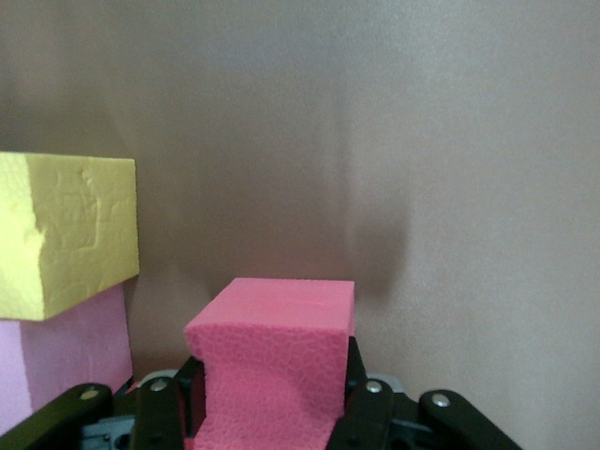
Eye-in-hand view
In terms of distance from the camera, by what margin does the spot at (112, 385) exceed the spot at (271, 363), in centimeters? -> approx. 5.6 cm
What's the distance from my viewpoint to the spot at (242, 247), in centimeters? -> approx. 18.0 cm
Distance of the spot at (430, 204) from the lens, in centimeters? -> approx. 16.6 cm
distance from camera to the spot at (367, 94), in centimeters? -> approx. 16.2 cm
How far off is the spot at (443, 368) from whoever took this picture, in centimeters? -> approx. 17.8 cm
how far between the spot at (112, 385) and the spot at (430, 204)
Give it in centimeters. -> approx. 18.1 cm
